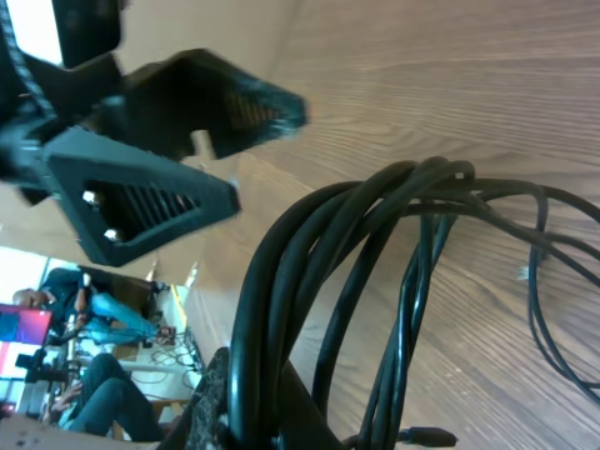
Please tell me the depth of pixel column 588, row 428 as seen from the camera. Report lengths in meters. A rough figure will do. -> 0.30 meters.
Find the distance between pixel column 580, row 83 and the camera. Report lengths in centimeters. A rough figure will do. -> 37 centimeters.
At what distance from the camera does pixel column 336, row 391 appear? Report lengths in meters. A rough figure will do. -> 0.50 meters.
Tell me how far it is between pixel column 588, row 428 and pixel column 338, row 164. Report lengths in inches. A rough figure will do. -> 17 inches.
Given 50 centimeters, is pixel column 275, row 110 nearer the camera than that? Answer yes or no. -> Yes.
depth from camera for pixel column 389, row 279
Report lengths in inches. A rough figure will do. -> 19 inches.
